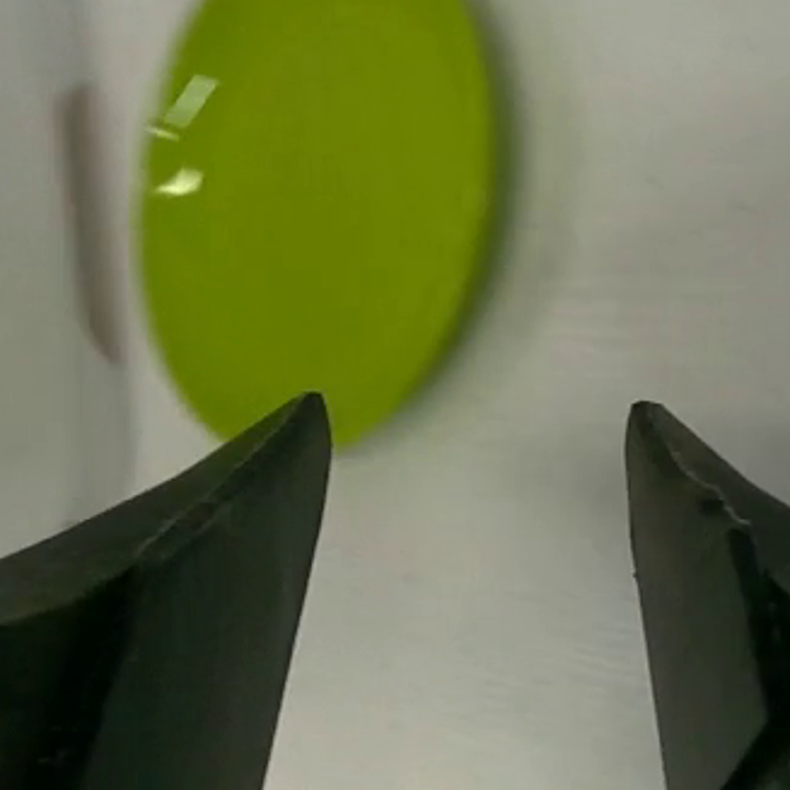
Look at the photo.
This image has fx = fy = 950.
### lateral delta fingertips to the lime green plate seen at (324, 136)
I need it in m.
Left by 0.047 m

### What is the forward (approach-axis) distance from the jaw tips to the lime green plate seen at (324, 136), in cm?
12.4 cm

